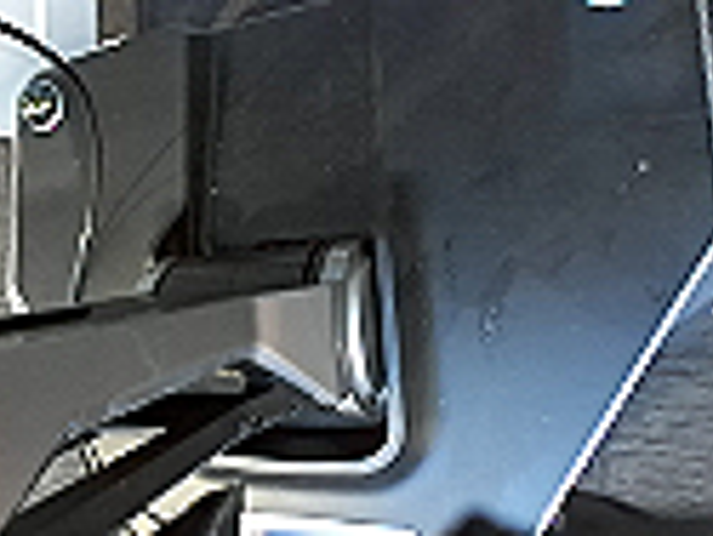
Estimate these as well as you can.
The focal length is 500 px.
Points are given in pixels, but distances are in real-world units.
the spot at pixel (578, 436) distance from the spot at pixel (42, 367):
0.354 m.
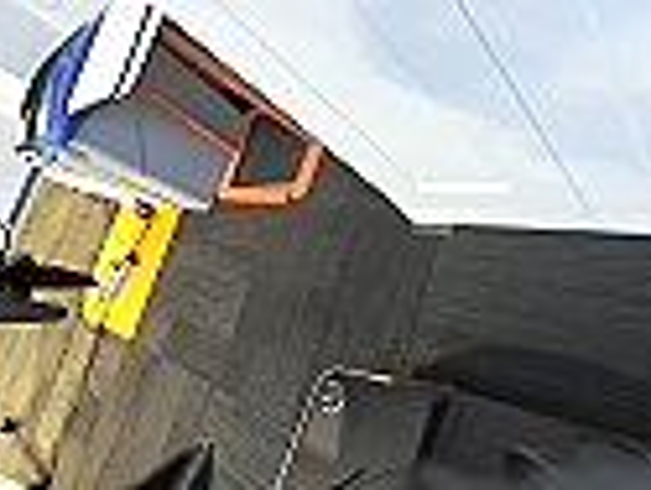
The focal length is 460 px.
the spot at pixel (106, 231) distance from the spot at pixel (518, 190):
1.925 m.
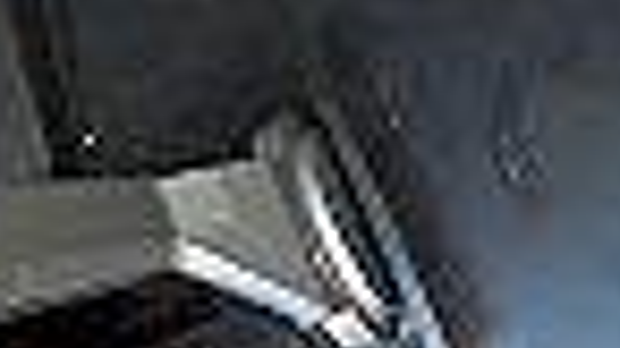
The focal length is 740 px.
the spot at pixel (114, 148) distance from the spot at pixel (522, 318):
0.293 m.
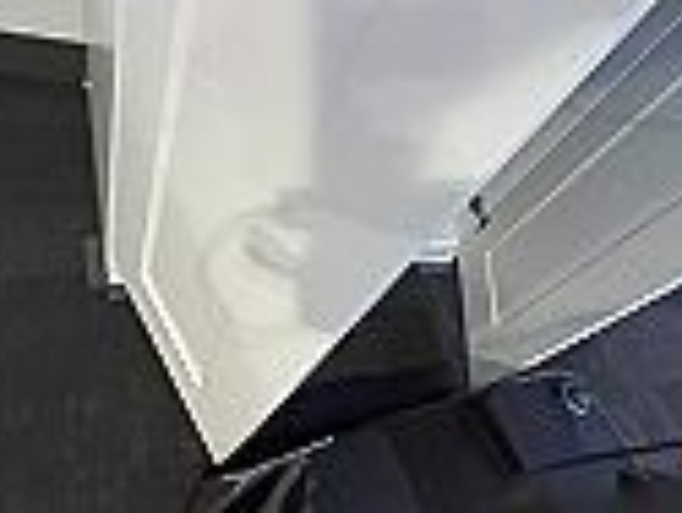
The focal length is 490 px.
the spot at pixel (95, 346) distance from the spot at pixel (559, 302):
0.804 m.
